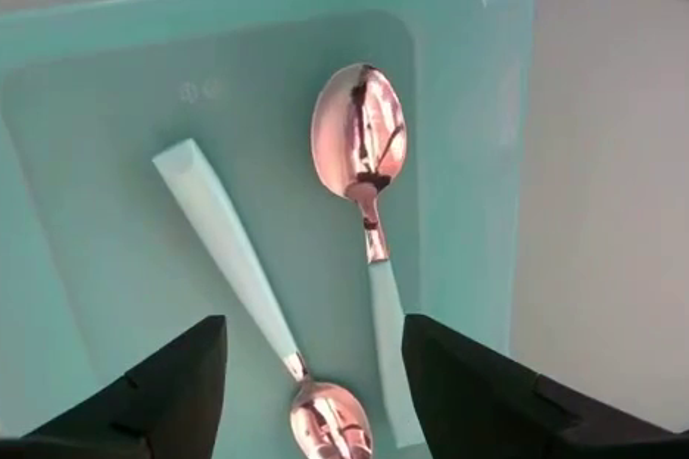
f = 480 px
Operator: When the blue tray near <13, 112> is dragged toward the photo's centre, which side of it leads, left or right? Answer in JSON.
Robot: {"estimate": "right"}
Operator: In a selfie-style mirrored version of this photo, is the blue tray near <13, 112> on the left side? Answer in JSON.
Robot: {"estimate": "no"}
